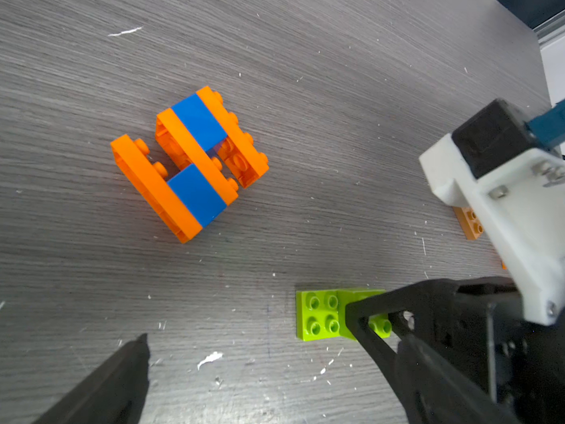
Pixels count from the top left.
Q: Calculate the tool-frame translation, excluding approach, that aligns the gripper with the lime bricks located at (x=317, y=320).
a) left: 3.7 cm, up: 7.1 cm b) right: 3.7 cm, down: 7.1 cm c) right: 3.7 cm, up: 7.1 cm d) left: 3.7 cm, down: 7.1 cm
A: b) right: 3.7 cm, down: 7.1 cm
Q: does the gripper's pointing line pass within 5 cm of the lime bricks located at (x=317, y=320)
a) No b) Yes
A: a) No
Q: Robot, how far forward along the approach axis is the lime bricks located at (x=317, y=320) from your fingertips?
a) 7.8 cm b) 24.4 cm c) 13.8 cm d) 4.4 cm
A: a) 7.8 cm
